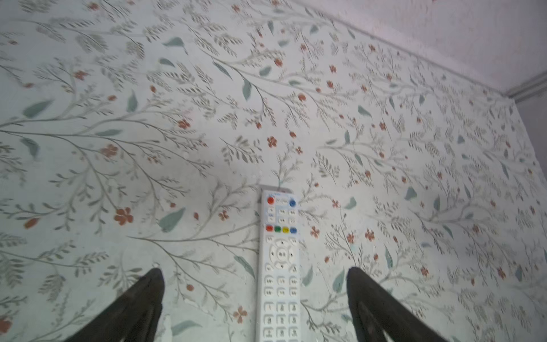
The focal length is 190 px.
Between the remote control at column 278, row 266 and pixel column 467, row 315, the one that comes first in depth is the remote control at column 278, row 266.
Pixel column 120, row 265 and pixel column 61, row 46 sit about 27.5 centimetres from each other.
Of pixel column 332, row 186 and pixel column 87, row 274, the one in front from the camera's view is pixel column 87, row 274.
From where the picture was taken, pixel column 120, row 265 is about 19.8 centimetres away.
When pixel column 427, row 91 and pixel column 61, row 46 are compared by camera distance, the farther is pixel column 427, row 91.
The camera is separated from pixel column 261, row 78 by 32.2 centimetres.
